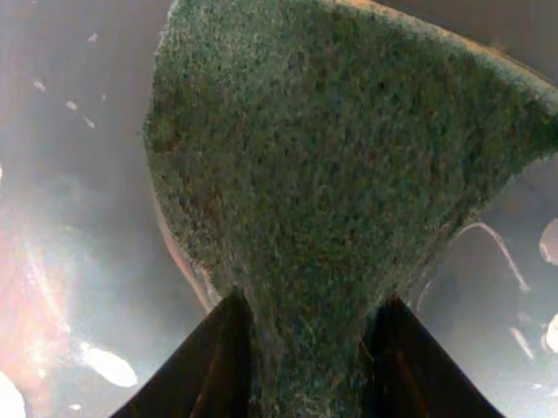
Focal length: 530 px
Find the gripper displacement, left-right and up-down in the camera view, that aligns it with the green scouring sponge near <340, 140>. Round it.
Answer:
1 centimetre right; 4 centimetres up
